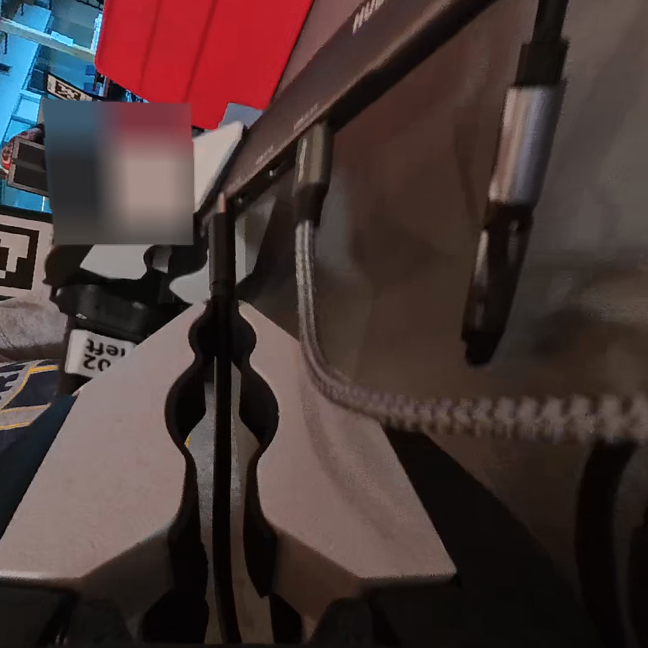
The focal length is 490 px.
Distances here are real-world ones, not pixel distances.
The point at 342,511 from the point at 461,274, distance? 9 cm
Say whether the point at 157,81 sits closer to the lens than the point at 475,279 does. no
Is the point at 342,511 at less than 4.6 cm from the camera? no
